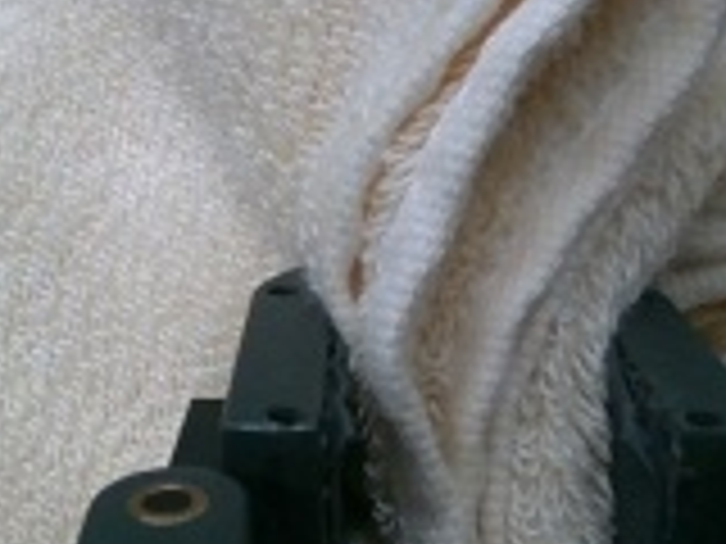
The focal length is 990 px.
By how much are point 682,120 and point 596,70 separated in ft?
0.035

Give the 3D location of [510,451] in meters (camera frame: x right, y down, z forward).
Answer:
(0.013, 0.016, 0.088)

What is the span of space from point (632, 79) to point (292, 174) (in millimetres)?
35

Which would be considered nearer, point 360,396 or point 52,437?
point 360,396

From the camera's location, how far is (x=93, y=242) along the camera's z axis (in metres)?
0.121

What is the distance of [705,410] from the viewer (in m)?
0.077

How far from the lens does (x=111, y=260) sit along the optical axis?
4.65 inches

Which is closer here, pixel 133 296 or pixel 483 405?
pixel 483 405

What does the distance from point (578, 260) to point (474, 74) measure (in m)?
0.020

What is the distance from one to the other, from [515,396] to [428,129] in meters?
0.025

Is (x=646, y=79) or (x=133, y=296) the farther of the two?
(x=133, y=296)

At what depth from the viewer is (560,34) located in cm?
8.4

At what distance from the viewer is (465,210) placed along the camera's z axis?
0.089m

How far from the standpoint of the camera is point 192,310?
0.364 feet

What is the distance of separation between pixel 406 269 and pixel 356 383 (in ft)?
0.038

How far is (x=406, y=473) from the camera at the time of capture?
0.087m

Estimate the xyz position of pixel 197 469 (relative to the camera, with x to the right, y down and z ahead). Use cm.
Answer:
(-1.3, 1.5, 7.5)

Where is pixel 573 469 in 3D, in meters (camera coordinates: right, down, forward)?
(0.019, 0.018, 0.088)

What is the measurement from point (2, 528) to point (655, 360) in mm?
70

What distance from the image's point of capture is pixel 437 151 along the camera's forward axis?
0.085 metres

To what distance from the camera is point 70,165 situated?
12.6 cm
